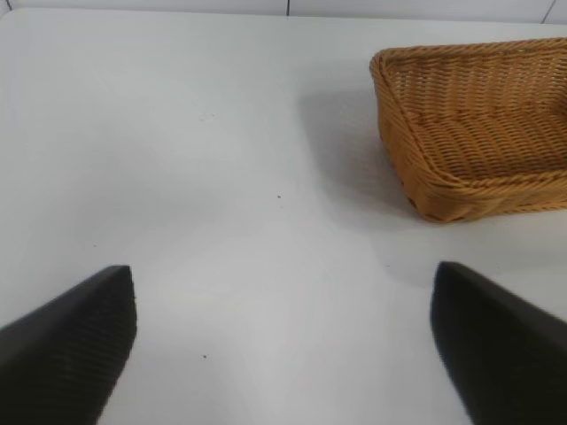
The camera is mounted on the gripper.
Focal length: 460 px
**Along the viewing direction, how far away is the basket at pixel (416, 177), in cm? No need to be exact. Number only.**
39

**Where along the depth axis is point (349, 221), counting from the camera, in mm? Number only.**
447

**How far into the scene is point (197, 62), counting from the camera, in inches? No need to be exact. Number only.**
24

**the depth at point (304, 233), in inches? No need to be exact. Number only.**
17

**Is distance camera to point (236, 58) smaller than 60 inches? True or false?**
True.

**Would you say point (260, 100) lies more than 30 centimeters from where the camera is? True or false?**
True.

